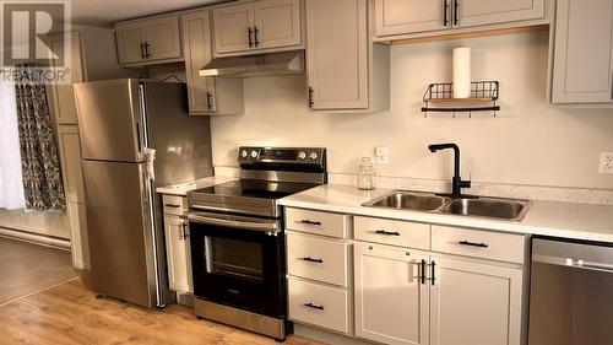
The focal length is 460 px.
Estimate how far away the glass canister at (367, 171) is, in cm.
310.5
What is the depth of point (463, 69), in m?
2.604
